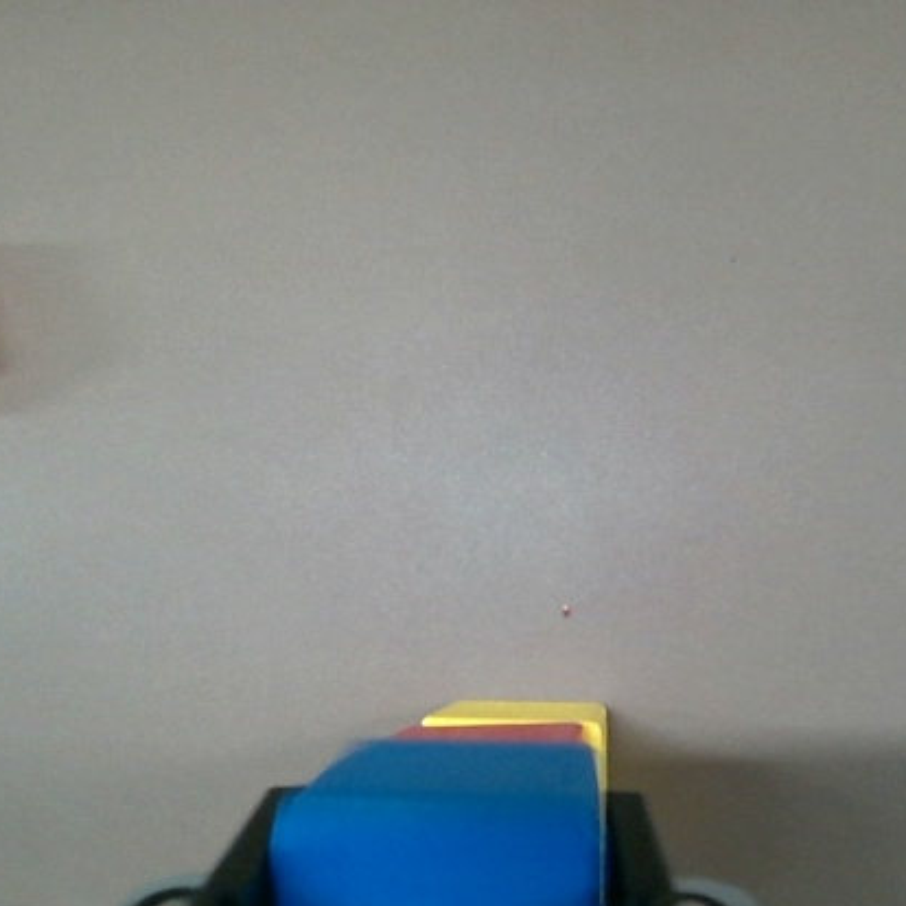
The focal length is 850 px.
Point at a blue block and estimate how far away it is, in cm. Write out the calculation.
Pixel: (436, 863)
Opposite edges: (276, 895), (600, 895)
Apparent size = 600 - 276 = 324 px
Physical size: about 4.9 cm
Distance from the camera = focal length * physical size / apparent size = 850 * 4.9 / 324 = 12.9 cm
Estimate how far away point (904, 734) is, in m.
0.259
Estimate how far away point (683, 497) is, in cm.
27.5
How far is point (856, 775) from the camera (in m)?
0.260
